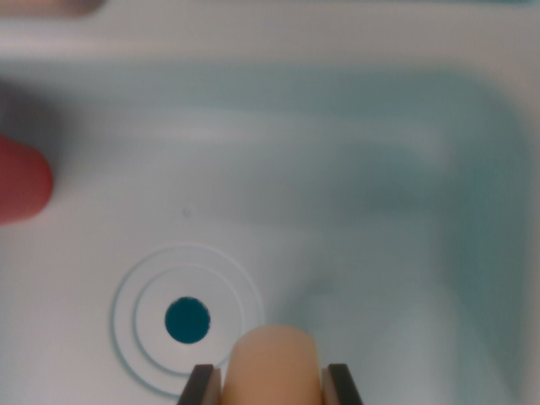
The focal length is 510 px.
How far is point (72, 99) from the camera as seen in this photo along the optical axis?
0.608ft

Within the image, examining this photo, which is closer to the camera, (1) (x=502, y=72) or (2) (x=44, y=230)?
(1) (x=502, y=72)

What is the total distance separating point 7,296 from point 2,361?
0.03 metres

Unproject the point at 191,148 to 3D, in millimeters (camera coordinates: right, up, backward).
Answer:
(-32, 23, -199)

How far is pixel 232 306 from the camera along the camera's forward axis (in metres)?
0.20

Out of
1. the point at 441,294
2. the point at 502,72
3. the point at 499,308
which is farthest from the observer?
the point at 441,294

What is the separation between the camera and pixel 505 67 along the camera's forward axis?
131 mm

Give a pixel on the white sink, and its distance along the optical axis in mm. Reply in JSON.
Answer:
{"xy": [353, 169], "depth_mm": 197}

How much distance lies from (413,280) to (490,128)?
0.07 metres

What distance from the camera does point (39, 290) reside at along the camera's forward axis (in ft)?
0.67

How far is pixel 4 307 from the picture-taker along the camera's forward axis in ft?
0.67

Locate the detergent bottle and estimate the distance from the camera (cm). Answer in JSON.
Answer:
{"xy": [273, 363], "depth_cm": 14.4}

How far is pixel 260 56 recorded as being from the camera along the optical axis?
137 mm

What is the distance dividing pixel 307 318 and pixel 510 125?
0.10m

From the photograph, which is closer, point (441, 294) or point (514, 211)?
point (514, 211)

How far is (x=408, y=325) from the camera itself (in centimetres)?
19.6

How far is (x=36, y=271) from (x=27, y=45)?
0.10 meters

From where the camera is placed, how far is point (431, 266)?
7.65 inches

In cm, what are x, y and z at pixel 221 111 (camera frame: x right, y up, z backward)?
(-1.9, 3.5, -18.8)
